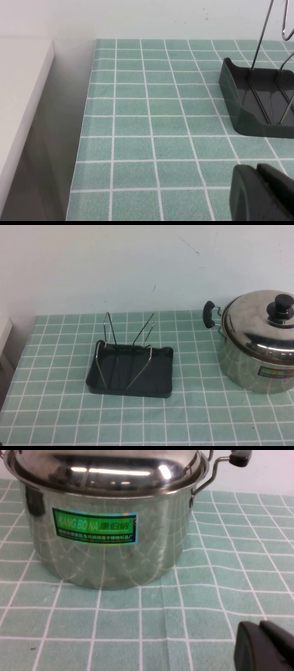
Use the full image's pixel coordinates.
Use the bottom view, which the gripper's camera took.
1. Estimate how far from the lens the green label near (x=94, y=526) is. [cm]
Around 27.2 centimeters.
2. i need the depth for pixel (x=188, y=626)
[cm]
Around 30.6 centimeters.
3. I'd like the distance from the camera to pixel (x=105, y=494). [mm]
Around 251 millimeters.
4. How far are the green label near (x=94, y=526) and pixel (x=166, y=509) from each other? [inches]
Around 3.0 inches.
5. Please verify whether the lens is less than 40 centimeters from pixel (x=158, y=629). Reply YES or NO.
YES.
